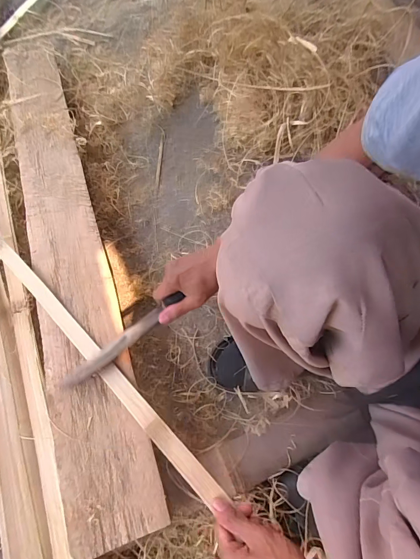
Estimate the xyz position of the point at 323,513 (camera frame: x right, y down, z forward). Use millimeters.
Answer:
(98, 207, 294)

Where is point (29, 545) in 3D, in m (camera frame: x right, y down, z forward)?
(-0.234, 0.343, 0.398)

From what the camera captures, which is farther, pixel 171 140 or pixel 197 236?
pixel 171 140

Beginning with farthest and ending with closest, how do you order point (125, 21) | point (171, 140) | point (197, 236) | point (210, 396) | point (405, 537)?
point (125, 21) > point (171, 140) > point (197, 236) > point (210, 396) > point (405, 537)

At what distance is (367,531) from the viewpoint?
0.223 m

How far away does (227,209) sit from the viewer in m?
0.752

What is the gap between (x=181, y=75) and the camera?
929mm

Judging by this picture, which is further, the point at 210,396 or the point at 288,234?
the point at 210,396

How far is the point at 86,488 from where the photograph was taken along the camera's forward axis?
40.2 cm

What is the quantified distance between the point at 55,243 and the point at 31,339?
0.175 m

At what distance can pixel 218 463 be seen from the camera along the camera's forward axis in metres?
0.480

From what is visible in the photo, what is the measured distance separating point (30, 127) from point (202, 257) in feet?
1.691

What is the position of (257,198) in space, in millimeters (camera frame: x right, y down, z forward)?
(26, -46, 203)

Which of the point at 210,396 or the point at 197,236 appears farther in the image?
the point at 197,236

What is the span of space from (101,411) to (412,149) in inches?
18.60

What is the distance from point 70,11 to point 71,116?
2.292ft

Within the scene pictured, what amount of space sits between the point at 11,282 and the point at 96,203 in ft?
0.793

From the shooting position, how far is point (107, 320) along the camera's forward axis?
52.3cm

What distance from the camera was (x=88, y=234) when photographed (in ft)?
1.987

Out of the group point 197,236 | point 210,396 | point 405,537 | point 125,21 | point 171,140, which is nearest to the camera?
point 405,537

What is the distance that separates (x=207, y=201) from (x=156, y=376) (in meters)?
0.383

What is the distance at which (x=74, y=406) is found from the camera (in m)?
0.452

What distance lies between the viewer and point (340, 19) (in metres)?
0.818
